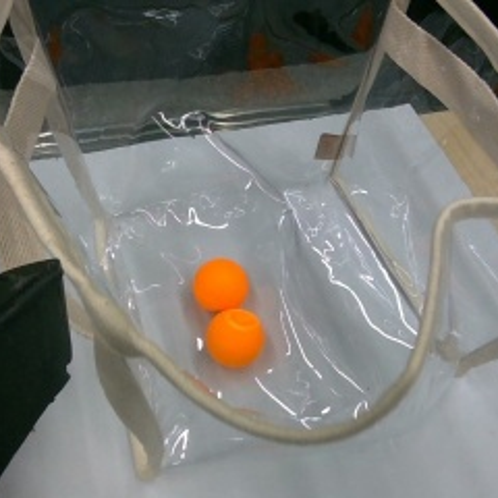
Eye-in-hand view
Q: Would a 2.2 centimeters gap between the fingers be wide enough for the orange ball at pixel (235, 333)? Yes or no?
A: No.
Q: in the image, relative to the orange ball, is the bag at pixel (326, 160) left or right?
A: Right.
